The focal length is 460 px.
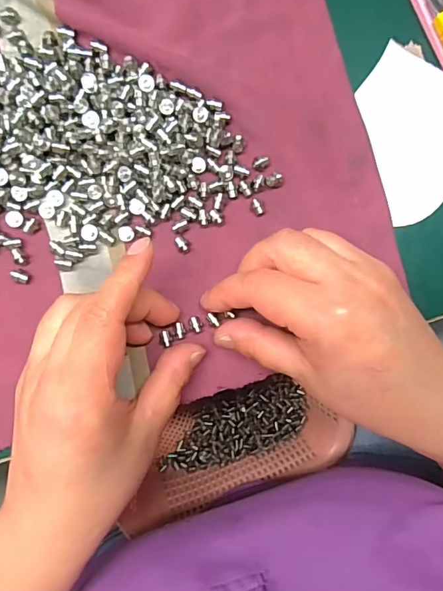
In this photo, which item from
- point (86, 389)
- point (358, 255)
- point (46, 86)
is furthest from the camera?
point (46, 86)

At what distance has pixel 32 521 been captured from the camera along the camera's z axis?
20.5cm

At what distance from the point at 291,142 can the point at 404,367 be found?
0.136 meters

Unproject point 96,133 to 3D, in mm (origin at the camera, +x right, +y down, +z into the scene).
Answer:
(-64, -83, 245)

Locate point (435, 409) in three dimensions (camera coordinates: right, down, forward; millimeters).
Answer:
(99, 53, 204)

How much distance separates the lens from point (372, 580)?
0.208m

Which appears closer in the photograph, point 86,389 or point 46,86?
point 86,389

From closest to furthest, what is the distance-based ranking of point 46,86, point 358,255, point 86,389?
point 86,389 → point 358,255 → point 46,86

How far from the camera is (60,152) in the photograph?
0.809 ft

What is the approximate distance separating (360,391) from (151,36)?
21.6 centimetres

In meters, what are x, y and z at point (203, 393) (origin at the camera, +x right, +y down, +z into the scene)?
(-0.009, 0.054, 0.253)

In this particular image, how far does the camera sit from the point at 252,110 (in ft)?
0.838

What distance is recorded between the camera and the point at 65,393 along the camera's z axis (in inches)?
7.56

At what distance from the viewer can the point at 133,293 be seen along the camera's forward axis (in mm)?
205

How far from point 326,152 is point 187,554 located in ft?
0.763

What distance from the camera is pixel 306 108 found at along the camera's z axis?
25.6cm

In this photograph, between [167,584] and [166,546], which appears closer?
[167,584]

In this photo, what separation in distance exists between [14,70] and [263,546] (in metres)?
0.283

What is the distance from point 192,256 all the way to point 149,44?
0.379 feet

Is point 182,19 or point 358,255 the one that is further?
point 182,19

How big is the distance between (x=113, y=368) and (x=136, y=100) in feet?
0.468

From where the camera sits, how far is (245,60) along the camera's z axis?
258mm

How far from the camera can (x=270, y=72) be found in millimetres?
257
